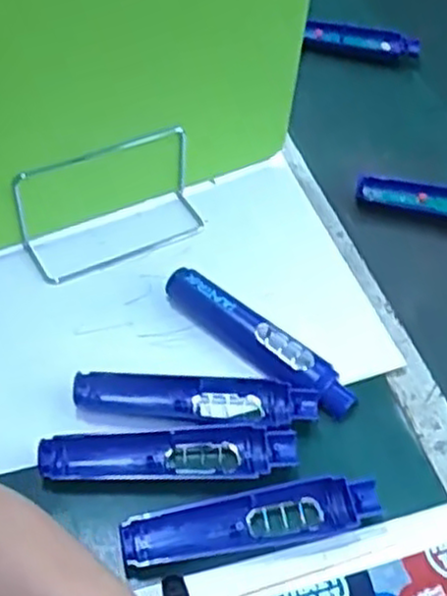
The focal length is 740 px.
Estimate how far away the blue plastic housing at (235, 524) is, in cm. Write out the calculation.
Edges: (121, 551), (376, 494)
Actual size ≈ 17.1 cm
Size in the image = sqrt((376 - 121)^2 + (551 - 494)^2) = 261 px
Depth = focal length * actual size / size in the image = 740 * 17.1 / 261 = 48.5 cm
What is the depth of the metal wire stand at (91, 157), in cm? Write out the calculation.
Edges: (19, 233), (186, 182)
Actual size ≈ 14.3 cm
Size in the image = sqrt((186 - 19)^2 + (233 - 182)^2) = 175 px
Depth = focal length * actual size / size in the image = 740 * 14.3 / 175 = 60.5 cm
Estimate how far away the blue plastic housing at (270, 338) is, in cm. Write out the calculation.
Edges: (167, 279), (353, 407)
Actual size ≈ 17.2 cm
Size in the image = sqrt((353 - 167)^2 + (407 - 279)^2) = 226 px
Depth = focal length * actual size / size in the image = 740 * 17.2 / 226 = 56.3 cm
